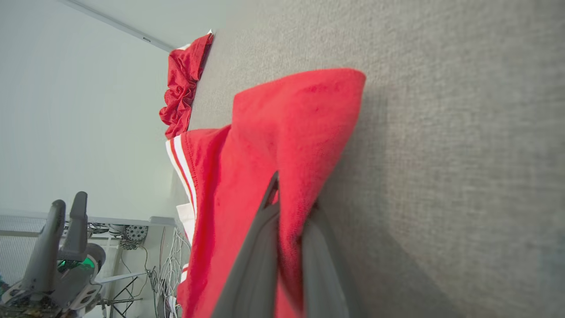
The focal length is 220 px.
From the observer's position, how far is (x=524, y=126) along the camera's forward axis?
6.5cm

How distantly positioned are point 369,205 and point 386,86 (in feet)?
0.19

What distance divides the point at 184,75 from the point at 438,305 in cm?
47.7

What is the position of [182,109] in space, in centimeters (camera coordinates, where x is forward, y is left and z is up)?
(41.8, 19.2, 9.5)

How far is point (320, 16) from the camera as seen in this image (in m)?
0.15

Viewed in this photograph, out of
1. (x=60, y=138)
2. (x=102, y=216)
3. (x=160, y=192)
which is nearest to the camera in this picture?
(x=60, y=138)

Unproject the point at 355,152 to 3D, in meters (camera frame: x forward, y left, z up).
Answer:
(0.112, -0.038, 0.003)

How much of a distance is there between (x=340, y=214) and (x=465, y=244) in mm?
52

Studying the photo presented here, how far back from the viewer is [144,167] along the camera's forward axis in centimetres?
109.0

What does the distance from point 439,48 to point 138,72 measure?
1.34 metres

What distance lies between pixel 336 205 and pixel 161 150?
1.22 m

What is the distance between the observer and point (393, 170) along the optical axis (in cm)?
9.6

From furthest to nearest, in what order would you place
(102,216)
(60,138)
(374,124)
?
(102,216) > (60,138) > (374,124)

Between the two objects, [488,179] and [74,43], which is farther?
[74,43]

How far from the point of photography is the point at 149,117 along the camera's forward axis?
1.12 metres

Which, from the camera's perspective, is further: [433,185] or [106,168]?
[106,168]

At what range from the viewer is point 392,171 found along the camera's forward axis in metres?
0.10

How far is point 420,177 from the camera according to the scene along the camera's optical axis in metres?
0.09

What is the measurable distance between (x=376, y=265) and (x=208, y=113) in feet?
0.92

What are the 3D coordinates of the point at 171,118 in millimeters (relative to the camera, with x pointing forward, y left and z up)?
(439, 222, 82)

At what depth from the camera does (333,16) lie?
143mm

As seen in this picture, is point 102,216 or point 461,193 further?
point 102,216

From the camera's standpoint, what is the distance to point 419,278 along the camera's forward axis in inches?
3.32
